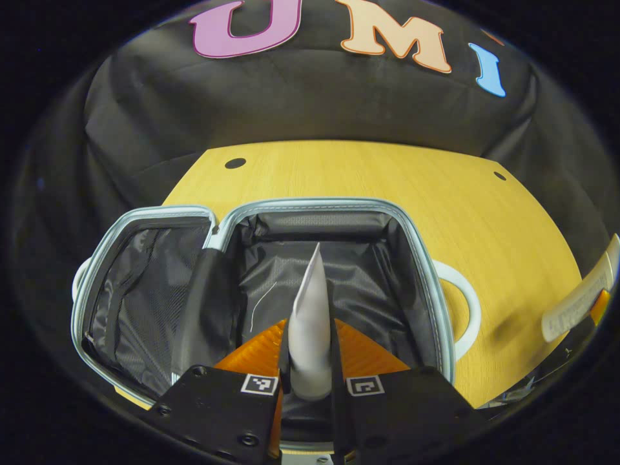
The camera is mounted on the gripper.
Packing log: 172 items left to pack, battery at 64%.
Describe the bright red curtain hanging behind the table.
The curtain is black, not red.
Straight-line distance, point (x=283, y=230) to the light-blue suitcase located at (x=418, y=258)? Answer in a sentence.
My estimate is 16.4 centimeters.
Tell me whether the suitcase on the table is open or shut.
The suitcase is open.
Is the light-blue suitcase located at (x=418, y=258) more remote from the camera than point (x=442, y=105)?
No.
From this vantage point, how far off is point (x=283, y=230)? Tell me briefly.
About 25.7 centimeters.
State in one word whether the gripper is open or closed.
Closed
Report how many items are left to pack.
172 items
